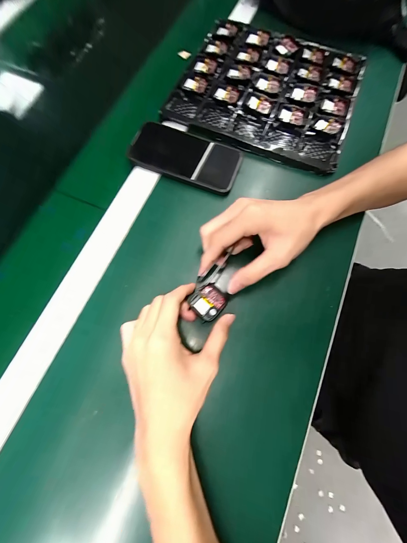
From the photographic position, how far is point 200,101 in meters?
0.363

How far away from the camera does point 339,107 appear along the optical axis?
352 mm

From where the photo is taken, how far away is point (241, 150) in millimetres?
337

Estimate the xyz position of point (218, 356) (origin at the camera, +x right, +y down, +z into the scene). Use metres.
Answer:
(0.015, 0.089, 0.227)

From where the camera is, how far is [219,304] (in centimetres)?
27.0

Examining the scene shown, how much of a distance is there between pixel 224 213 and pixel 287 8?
0.515m

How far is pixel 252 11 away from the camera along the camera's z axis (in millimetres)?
448

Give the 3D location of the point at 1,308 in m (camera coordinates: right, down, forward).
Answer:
(-0.684, 0.124, 0.738)

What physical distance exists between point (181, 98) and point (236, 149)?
0.137m

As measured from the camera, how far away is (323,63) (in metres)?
0.381

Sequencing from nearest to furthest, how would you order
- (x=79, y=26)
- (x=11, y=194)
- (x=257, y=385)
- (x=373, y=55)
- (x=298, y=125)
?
(x=257, y=385)
(x=298, y=125)
(x=373, y=55)
(x=79, y=26)
(x=11, y=194)

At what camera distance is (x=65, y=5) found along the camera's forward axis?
545 millimetres

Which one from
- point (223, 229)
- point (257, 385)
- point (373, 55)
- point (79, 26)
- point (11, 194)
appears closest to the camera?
point (223, 229)

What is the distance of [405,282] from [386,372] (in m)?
0.189

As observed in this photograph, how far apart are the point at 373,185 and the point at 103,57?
89.1cm

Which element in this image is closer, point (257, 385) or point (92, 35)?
point (257, 385)

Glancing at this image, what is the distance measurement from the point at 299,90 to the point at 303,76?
0.125 ft

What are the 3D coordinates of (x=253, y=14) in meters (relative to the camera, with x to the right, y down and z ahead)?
(0.105, -0.534, 0.453)

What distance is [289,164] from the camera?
33.2cm

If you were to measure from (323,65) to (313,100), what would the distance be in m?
0.086

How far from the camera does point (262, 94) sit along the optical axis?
0.356 metres

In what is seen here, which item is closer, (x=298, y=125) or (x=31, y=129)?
(x=298, y=125)
